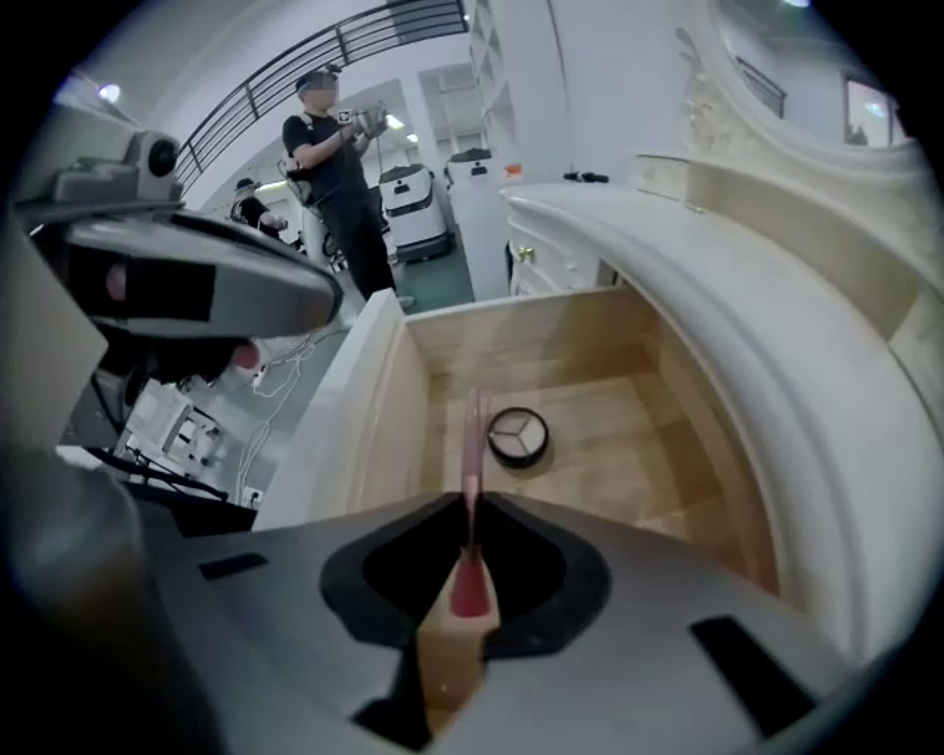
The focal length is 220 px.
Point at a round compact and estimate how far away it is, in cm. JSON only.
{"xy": [516, 435], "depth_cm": 17.8}
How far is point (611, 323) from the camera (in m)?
0.200
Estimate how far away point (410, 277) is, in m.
2.142
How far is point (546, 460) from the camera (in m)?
0.173
